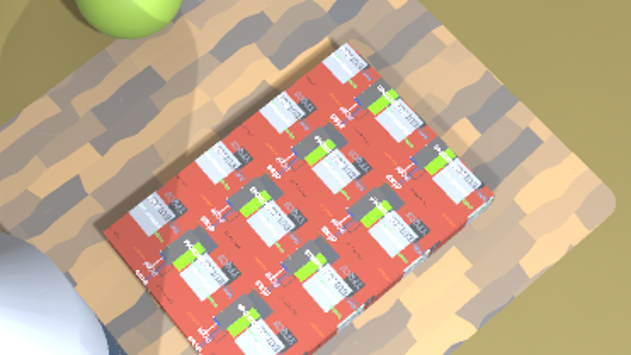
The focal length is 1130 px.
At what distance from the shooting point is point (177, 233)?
0.669 m

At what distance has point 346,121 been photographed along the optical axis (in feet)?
2.277

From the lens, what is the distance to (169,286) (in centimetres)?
65.9

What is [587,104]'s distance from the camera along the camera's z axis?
2.373ft

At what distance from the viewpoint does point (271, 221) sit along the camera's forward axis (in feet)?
2.206

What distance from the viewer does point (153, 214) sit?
672mm

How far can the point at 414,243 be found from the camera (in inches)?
26.38

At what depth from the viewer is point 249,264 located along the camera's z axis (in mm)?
664
